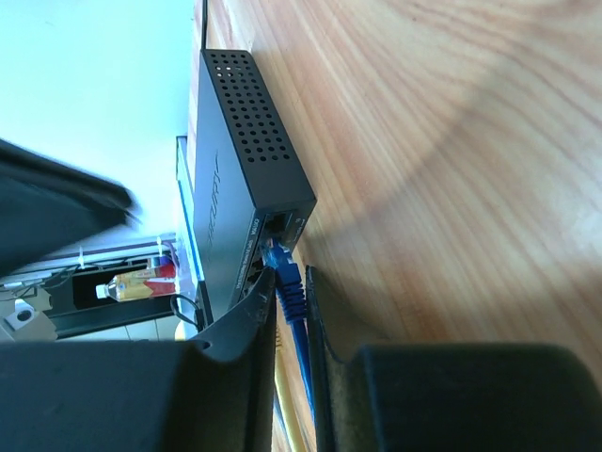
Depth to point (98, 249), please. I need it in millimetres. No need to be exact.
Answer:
677
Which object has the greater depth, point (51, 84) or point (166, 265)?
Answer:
point (166, 265)
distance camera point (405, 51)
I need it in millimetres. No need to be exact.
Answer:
86
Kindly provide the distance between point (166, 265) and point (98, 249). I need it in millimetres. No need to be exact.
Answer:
256
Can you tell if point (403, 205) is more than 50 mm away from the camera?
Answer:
Yep.
